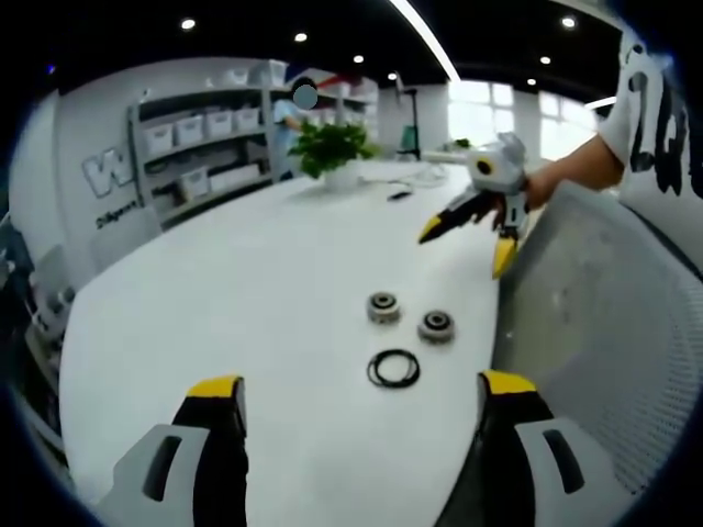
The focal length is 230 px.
The distance from the plant @ [325, 147] to the small metal wheel @ [381, 306] is 73.9 centimetres.
Measured across, the small metal wheel @ [381, 306] comes to 3.8 centimetres.
Checking the small metal wheel @ [381, 306] against the plant @ [325, 147], the one with less depth is the small metal wheel.
